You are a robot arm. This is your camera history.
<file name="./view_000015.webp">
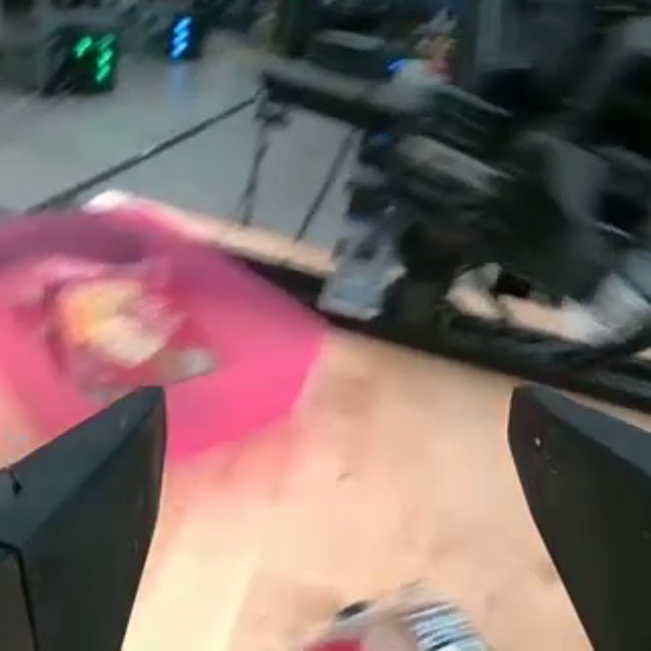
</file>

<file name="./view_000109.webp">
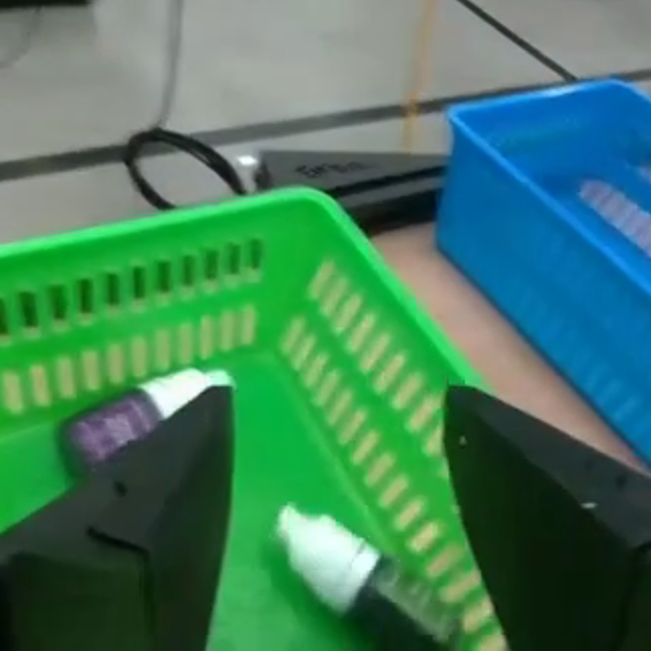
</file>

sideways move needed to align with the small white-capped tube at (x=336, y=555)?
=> Right: 0.004 m.
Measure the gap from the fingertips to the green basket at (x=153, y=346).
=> Roughly 0.087 m.
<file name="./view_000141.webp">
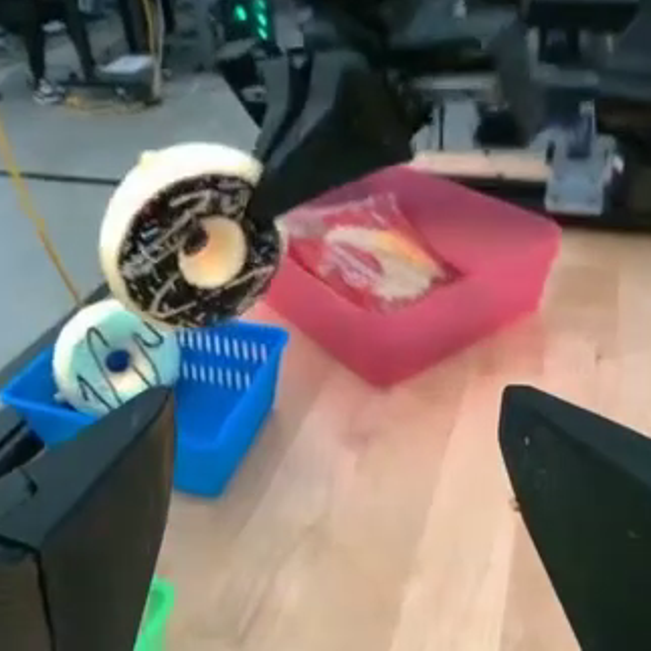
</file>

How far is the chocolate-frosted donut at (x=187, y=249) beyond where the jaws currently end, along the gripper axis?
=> Roughly 0.179 m.
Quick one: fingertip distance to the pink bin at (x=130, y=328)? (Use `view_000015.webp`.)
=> Roughly 0.378 m.
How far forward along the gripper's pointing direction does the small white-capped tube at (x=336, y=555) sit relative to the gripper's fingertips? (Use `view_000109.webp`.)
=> Roughly 0.028 m.
